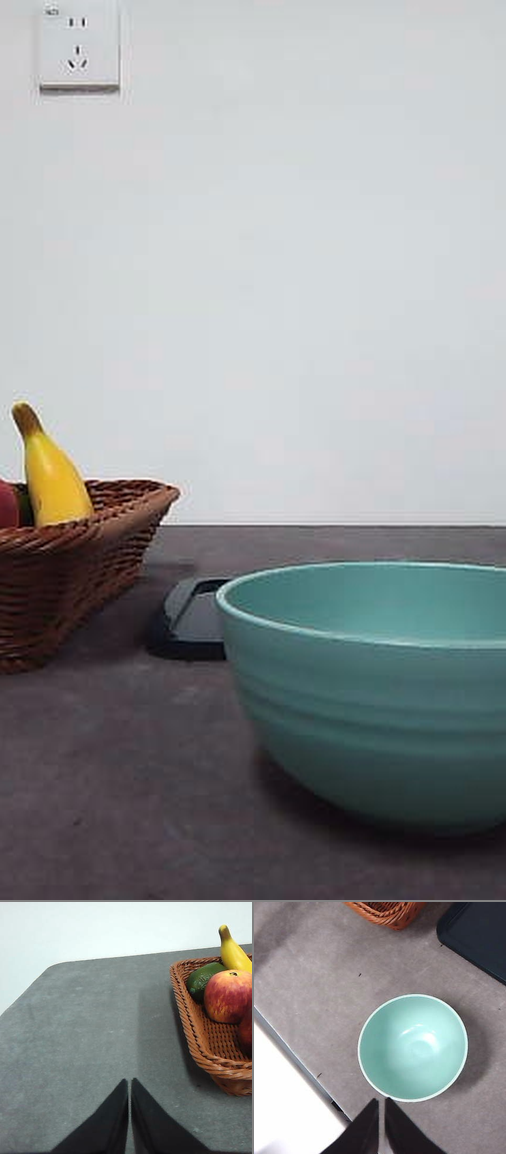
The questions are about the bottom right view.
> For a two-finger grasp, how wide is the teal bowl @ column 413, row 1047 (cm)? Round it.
~12cm
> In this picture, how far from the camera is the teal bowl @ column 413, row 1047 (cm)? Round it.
~34cm
